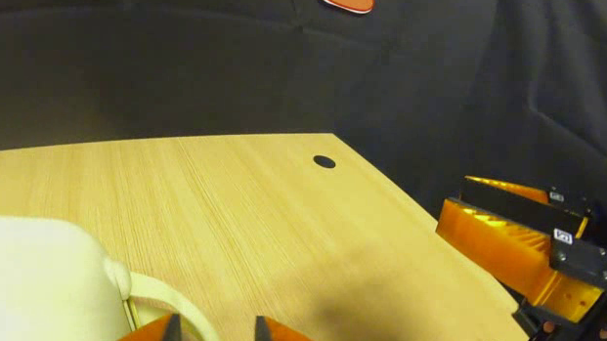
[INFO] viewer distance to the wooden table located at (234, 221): 48 cm
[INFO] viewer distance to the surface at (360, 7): 59 cm
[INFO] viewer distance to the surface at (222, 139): 67 cm
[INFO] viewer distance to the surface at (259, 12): 50 cm
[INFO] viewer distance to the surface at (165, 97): 53 cm
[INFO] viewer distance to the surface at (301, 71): 64 cm
